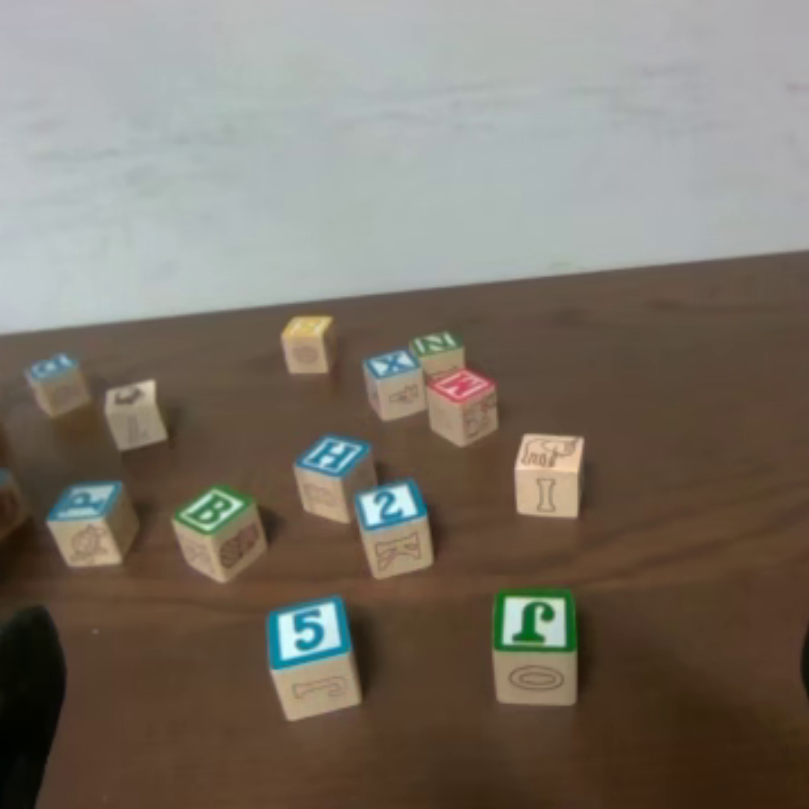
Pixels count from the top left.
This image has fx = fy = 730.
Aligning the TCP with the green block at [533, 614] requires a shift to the right.
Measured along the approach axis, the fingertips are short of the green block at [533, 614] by 14.3 centimeters.
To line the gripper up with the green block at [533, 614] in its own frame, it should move 4.1 centimeters to the right and 11.4 centimeters down.
